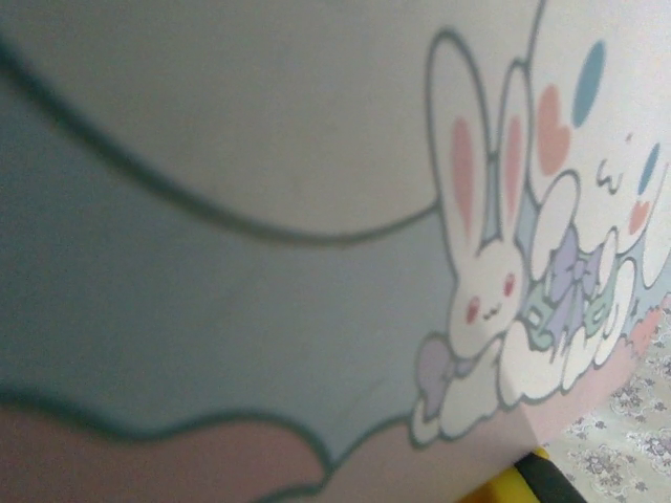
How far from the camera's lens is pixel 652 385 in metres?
0.612

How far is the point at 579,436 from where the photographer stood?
0.618m

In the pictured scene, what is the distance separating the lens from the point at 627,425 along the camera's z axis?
60.4cm

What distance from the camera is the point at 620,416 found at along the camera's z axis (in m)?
0.611

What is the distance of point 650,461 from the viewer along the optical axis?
582 millimetres

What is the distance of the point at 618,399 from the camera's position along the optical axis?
2.034 ft

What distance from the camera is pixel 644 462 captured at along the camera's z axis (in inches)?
22.98
